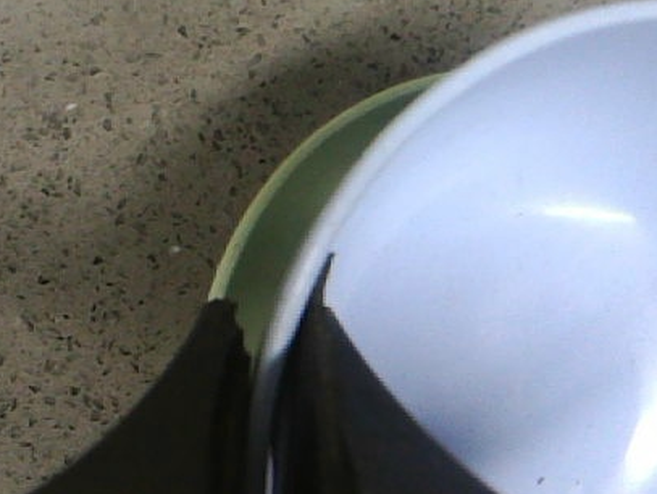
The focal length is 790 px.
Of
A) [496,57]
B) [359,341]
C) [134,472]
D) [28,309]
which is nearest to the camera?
[134,472]

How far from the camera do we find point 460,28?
231mm

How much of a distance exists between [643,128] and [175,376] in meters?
0.106

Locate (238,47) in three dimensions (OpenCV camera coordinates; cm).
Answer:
(-2.5, -5.5, 21.4)

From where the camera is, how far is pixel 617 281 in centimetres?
17.3

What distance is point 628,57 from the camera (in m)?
0.137

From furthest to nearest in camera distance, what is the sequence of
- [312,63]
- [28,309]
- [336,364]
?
[312,63] > [28,309] > [336,364]

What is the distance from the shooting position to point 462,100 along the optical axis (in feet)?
0.442

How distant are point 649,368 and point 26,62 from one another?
0.165 metres

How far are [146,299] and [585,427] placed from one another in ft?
0.351

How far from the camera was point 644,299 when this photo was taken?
17.5 centimetres

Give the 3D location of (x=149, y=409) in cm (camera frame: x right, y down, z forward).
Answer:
(-2.0, 1.8, 8.8)

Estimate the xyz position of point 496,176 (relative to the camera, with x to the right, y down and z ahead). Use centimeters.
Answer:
(3.3, -1.4, 15.7)

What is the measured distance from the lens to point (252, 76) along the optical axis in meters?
0.214

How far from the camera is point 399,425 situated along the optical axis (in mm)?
88

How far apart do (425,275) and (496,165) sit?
0.085ft

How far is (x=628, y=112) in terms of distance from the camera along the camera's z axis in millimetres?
152

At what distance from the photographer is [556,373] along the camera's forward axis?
0.173 metres

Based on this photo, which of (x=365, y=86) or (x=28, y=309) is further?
(x=365, y=86)

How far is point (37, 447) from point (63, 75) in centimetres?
9.4

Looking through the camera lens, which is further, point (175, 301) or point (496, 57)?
point (175, 301)

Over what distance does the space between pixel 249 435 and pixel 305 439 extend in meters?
0.020
